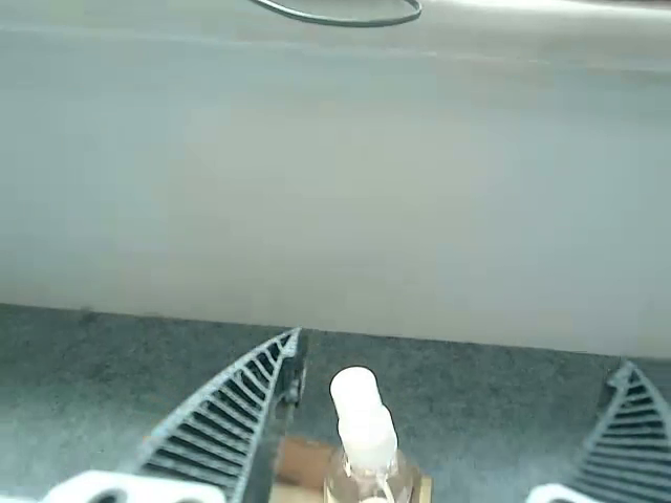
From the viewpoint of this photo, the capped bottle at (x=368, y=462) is 188 millimeters away.
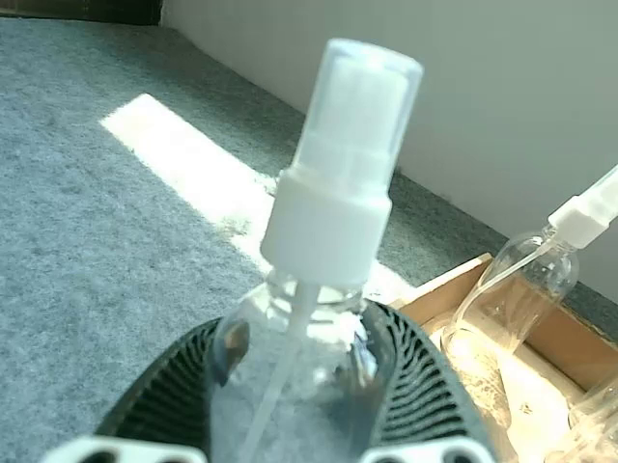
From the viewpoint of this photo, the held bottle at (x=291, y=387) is 88 millimeters away.
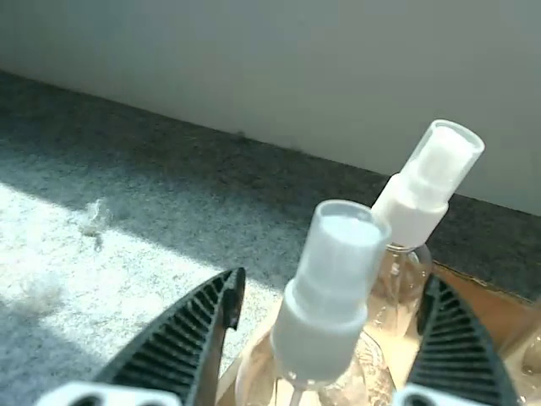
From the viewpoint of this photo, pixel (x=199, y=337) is 90 millimeters away.
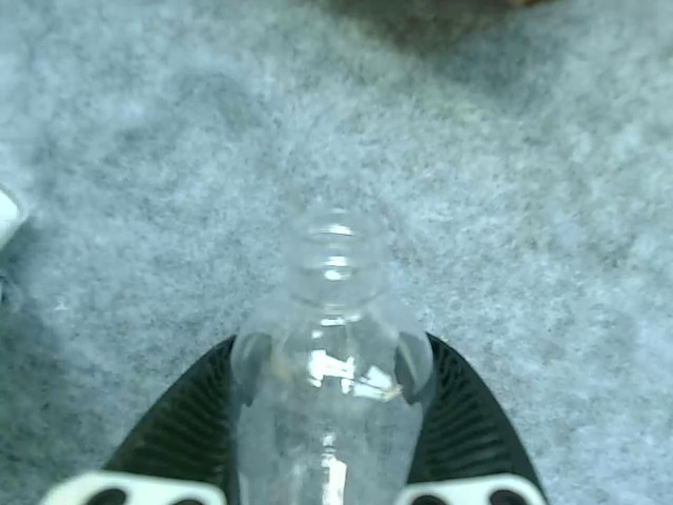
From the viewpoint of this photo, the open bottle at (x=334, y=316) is 117 millimeters away.
